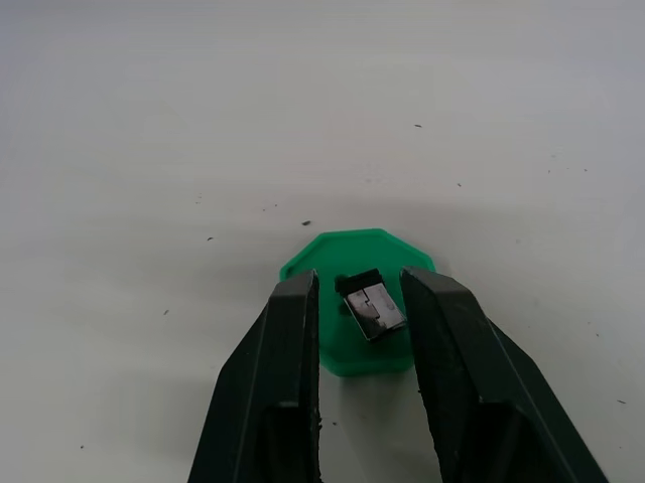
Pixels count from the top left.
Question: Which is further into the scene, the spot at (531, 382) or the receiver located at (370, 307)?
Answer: the receiver located at (370, 307)

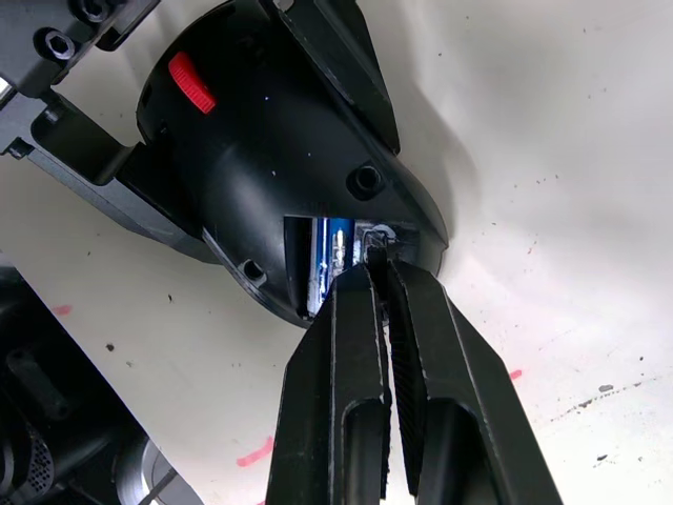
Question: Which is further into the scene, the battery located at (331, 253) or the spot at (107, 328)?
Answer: the spot at (107, 328)

